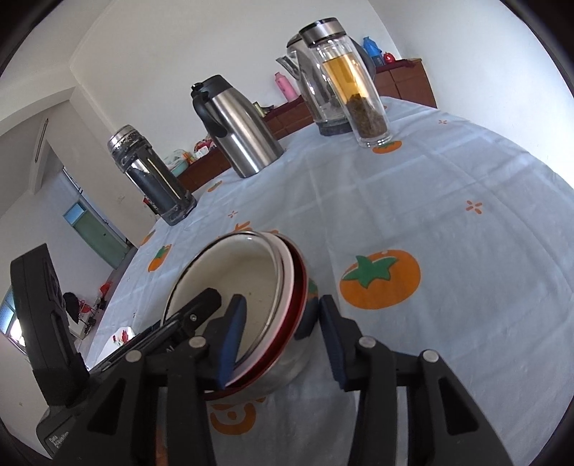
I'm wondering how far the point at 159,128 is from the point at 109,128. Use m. 0.918
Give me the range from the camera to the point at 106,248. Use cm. 471.0
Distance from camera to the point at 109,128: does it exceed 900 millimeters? yes
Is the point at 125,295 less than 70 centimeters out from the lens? yes
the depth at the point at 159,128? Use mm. 2225
